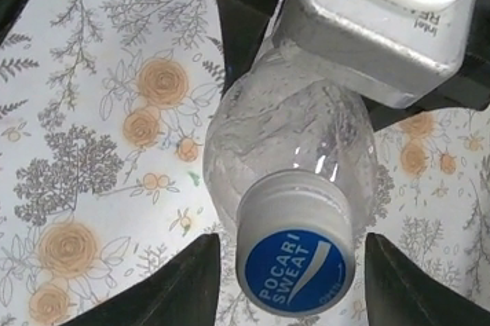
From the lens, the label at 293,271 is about 5.2 in away.
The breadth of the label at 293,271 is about 1.0 in.
